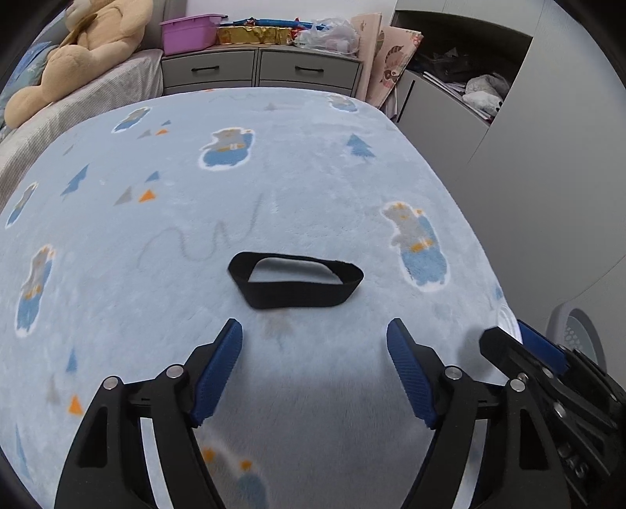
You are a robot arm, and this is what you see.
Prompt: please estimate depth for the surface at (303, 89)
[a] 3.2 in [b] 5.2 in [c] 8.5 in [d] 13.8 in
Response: [d] 13.8 in

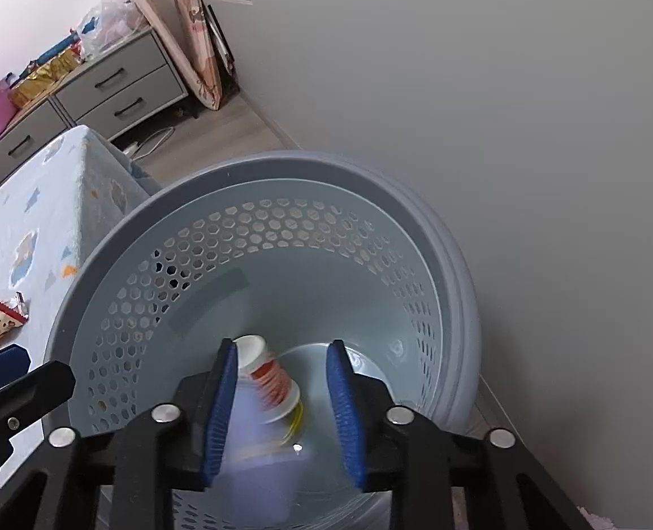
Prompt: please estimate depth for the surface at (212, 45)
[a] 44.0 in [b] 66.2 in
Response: [a] 44.0 in

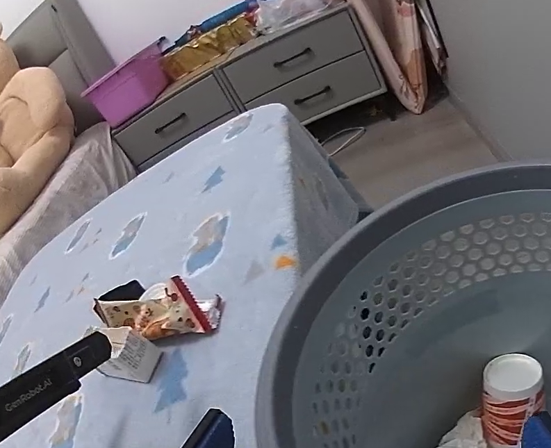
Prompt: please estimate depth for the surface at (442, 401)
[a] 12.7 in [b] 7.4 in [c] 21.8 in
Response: [a] 12.7 in

